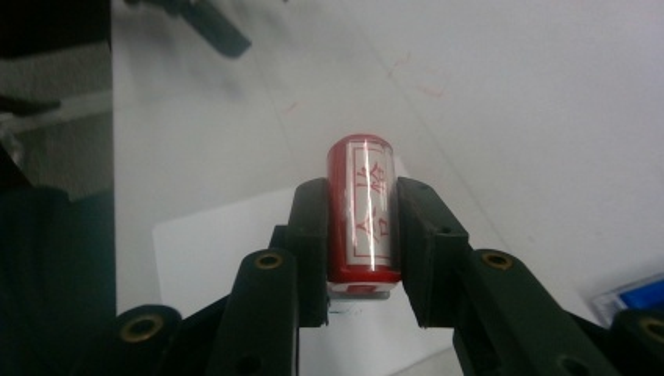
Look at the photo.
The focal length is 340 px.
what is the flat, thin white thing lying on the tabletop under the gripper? it looks like a sheet of white paper.
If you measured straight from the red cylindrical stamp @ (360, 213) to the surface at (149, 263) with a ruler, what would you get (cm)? 13.7 centimetres.
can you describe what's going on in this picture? a dark gripper is holding a small red item with a white label and red characters above a pale tabletop. there's a white sheet underneath, something blue at the right edge, and a dark object near the top left. the floor is visible on the left side.
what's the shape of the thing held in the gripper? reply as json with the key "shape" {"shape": "cylinder"}
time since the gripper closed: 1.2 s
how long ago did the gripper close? the gripper closed 1.2 s ago.
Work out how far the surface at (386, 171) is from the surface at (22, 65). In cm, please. 160.5 centimetres.
